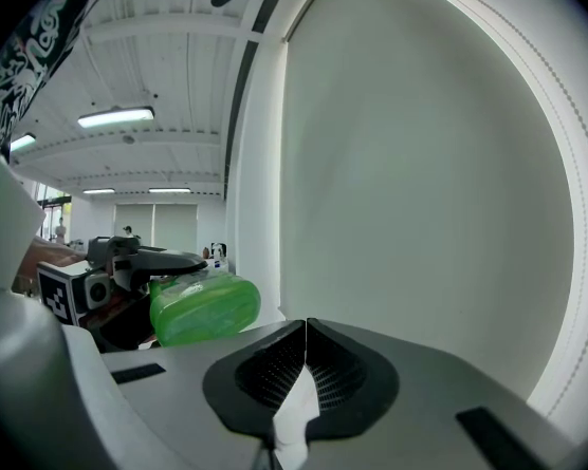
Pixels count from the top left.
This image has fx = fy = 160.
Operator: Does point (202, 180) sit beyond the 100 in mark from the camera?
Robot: yes
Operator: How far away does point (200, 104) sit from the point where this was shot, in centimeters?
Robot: around 214.8 cm
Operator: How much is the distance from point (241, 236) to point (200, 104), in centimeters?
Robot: around 304.5 cm
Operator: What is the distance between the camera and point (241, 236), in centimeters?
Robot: around 74.9 cm
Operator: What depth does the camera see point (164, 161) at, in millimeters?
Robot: around 3664 mm
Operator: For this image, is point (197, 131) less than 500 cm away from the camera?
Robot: yes
